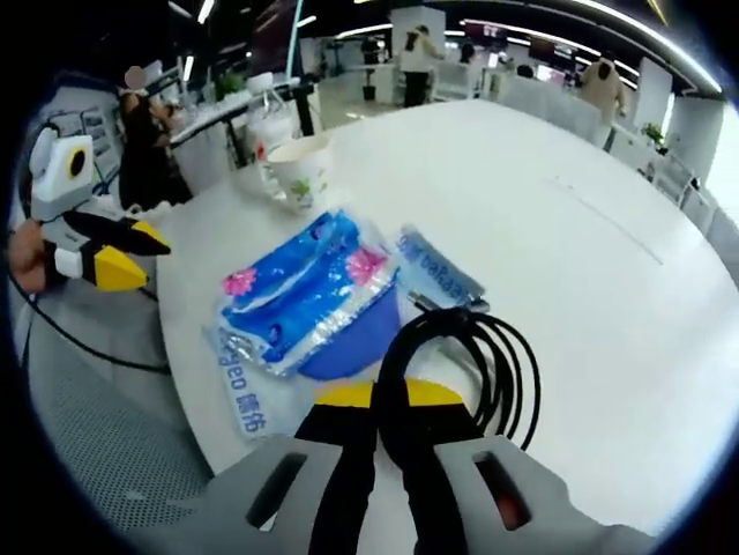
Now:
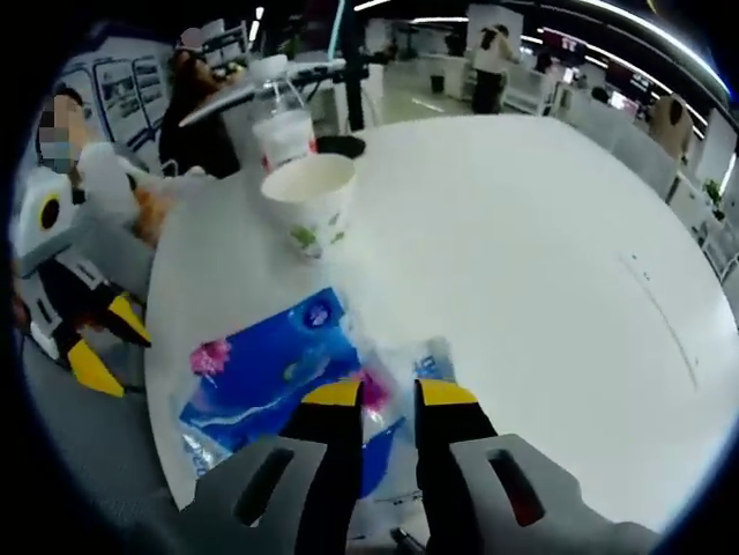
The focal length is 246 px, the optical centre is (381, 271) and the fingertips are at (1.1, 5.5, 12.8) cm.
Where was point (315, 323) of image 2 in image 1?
[320, 233]
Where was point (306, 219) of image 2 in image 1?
[302, 173]
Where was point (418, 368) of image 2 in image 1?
[399, 244]
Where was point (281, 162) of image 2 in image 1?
[272, 148]
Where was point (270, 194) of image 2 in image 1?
[274, 160]
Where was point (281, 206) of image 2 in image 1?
[282, 168]
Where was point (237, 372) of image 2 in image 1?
[265, 281]
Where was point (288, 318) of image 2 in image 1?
[298, 239]
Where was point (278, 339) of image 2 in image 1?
[295, 250]
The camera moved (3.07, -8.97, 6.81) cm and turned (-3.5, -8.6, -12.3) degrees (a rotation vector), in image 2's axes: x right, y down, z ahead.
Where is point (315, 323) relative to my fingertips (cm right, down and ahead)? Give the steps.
Match in image 1: (320, 233)
Lens distortion: small
Without the rotation = (320, 233) rotated by (3.5, 8.6, 12.3) degrees = (368, 210)
Parallax in y = 210 − 323 = -113 px
Pixels from centre = 210 − 271 = -61 px
Depth = (focal length × move down − pixels from centre × move ahead) ÷ parallax = (246 × (-8.97) − (-61) × 6.81) ÷ (-113) = (-2206.62 − (-415.41)) ÷ (-113) = -1791.21 ÷ (-113) = 15.9 cm
Right of the camera ≈ -4.4 cm
Down from the camera ≈ 3.5 cm
Offset = (right, down, depth) − fingertips = (-4.4, 3.5, 15.9) − (1.1, 5.5, 12.8) = (-5.5, -2.0, 3.1) cm
Between the fingers? no
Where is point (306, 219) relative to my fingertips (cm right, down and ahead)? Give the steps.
Match in image 1: (302, 173)
Lens distortion: too large to triangulate
Depth by eye ≈ 16.1 cm
Right of the camera ≈ -5.1 cm
Down from the camera ≈ -3.6 cm
Offset = (right, down, depth) − fingertips = (-5.1, -3.6, 16.1) − (1.1, 5.5, 12.8) = (-6.2, -9.1, 3.3) cm
Between the fingers? no
